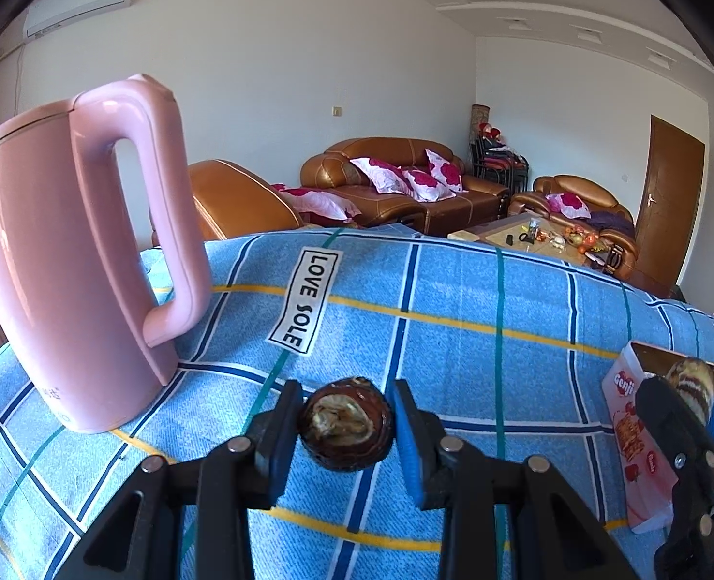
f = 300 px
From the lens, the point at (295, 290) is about 0.237 m away.
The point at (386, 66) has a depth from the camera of 2.370 m.
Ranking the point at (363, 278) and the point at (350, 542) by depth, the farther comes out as the point at (363, 278).
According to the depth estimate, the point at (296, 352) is 0.210 m from the camera.
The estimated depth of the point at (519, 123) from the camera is 3.212 m.
